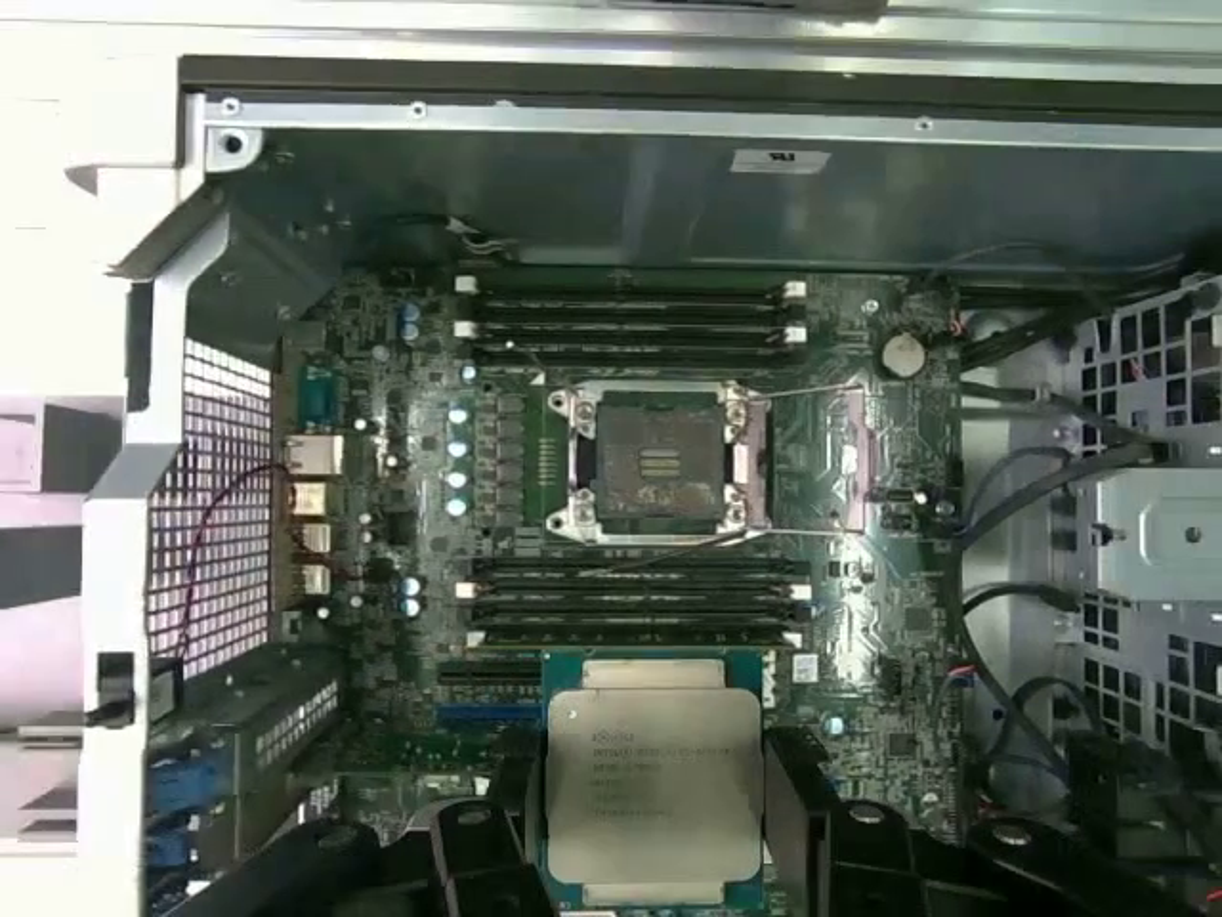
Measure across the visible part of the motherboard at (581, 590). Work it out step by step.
Actual size: about 29.3 cm
Edge pixels: (297, 592), (939, 588)
Apparent size = sqrt((939 - 297)^2 + (592 - 588)^2) = 642 px
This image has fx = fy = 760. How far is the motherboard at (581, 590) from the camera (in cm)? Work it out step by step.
Distance = focal length * actual size / apparent size = 760 * 29.3 / 642 = 34.7 cm
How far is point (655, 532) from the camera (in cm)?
35.0
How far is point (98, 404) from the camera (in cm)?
35.8
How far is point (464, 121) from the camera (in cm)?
20.2
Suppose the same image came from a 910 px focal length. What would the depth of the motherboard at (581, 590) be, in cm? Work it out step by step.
Distance = focal length * actual size / apparent size = 910 * 29.3 / 642 = 41.5 cm
